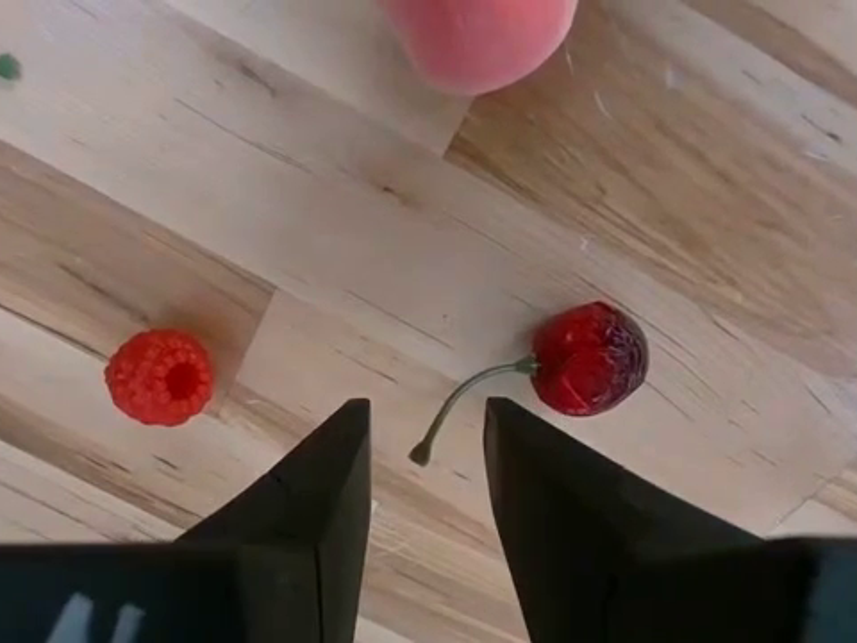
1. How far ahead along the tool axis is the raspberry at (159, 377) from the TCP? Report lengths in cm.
2.1
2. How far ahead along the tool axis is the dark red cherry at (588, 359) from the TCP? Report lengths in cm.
1.6
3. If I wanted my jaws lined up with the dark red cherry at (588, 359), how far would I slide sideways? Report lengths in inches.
right 1.3
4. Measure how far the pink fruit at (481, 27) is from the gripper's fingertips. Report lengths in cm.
6.7
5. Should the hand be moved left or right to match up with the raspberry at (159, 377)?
left
